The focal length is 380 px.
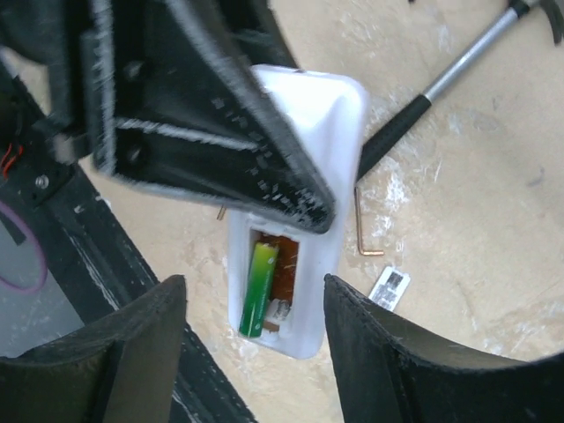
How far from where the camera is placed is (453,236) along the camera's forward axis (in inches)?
13.18

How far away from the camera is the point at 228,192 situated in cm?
13.6

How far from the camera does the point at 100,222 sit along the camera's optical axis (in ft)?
1.305

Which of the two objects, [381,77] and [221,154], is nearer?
[221,154]

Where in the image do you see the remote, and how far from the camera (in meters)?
[319,132], 0.125 meters

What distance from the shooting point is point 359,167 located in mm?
329

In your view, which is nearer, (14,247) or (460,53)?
(460,53)

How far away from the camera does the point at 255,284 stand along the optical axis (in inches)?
6.48

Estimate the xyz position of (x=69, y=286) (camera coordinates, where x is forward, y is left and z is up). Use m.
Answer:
(0.411, 0.238, -0.084)

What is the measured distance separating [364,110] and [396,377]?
8.3 centimetres

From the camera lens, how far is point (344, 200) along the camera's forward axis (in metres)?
0.135

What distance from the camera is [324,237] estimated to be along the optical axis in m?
0.145

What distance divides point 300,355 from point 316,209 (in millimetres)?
85

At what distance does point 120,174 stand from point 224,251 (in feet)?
0.810

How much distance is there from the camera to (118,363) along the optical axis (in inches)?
2.81

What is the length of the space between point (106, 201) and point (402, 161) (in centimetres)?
29.6

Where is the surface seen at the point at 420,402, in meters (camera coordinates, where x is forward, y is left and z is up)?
(0.061, -0.022, -0.030)

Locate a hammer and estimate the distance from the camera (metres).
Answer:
(441, 84), 0.314 metres

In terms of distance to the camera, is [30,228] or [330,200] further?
[30,228]
